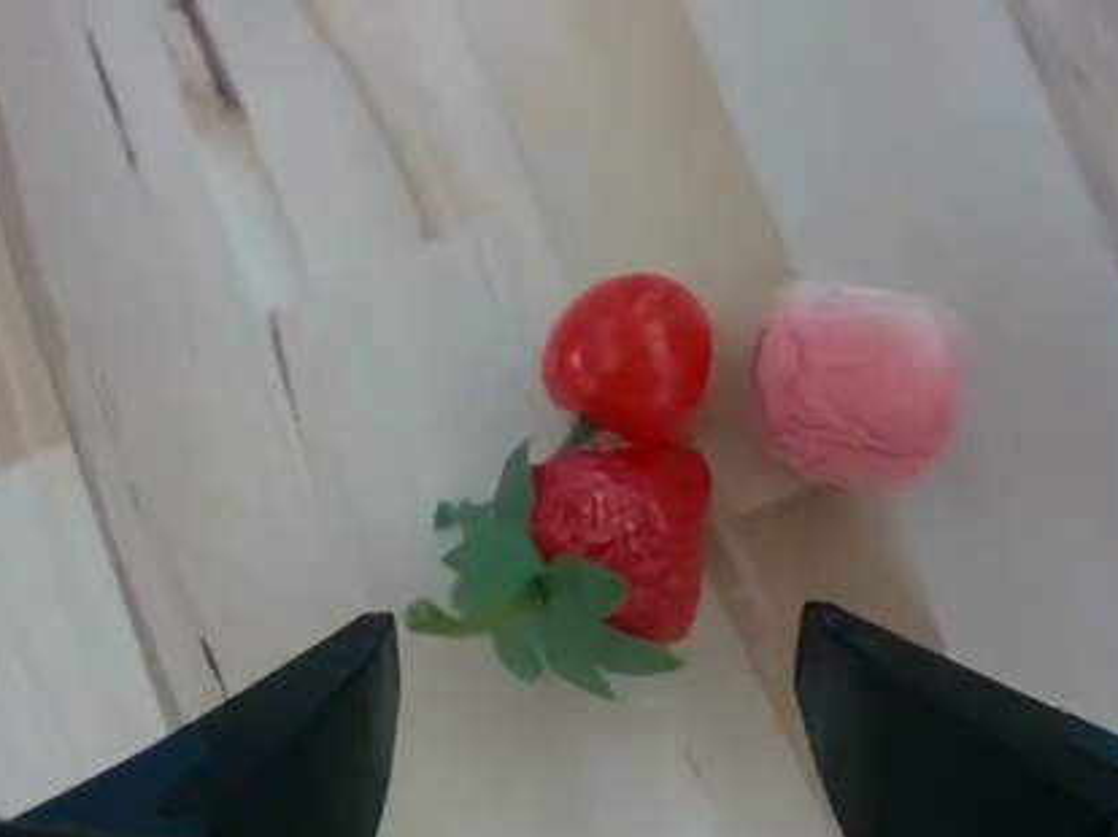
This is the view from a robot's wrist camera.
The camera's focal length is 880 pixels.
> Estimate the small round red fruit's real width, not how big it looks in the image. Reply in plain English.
It measures about 2.4cm.
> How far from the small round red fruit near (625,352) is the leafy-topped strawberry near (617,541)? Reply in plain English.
That's roughly 2.6cm.
